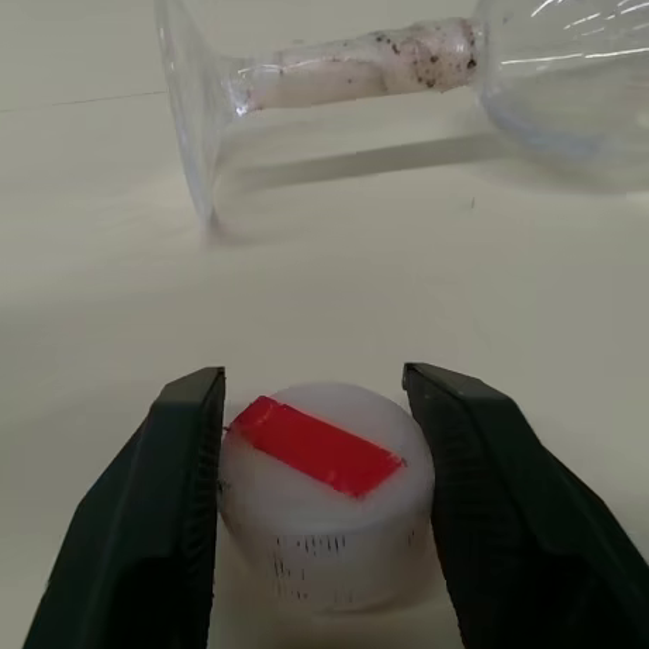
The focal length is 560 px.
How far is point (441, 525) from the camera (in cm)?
8.2
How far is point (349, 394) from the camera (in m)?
0.093
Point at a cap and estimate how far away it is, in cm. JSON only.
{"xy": [325, 515], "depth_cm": 7.7}
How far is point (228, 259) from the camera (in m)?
0.159
